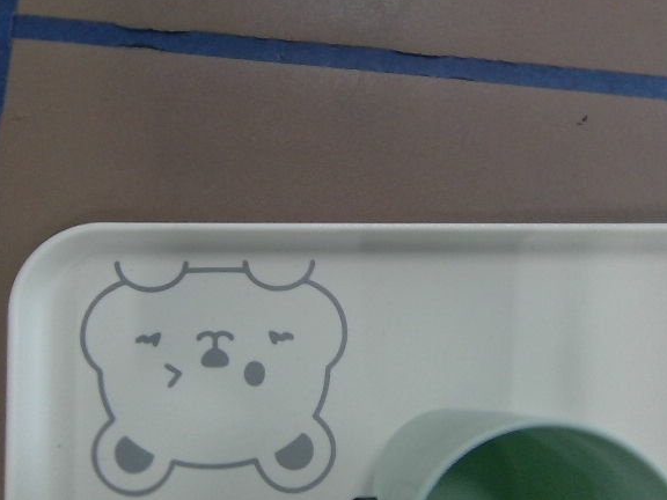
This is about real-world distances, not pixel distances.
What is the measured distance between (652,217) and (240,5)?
19.2 cm

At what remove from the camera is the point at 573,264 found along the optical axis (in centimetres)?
21.9

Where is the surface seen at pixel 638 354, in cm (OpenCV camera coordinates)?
(12.4, 4.3, 21.9)

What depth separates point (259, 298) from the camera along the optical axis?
0.696 ft

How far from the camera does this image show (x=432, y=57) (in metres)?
0.22

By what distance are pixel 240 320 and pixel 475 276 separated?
0.10m

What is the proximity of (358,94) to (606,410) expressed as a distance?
163 mm

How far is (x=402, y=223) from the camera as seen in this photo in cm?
21.8

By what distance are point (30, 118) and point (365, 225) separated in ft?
0.46

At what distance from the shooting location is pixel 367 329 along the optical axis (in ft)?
0.70

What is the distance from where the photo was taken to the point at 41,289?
20.2 cm

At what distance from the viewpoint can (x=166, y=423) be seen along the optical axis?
20.9 centimetres

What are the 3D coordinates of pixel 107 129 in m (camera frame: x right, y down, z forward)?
(-0.091, -0.049, 0.214)

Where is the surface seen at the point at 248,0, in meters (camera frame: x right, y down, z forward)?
(-0.035, -0.103, 0.219)

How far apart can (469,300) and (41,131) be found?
0.18m

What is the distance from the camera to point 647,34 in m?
0.23

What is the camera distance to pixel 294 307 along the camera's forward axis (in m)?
0.21

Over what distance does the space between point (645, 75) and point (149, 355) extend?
235mm
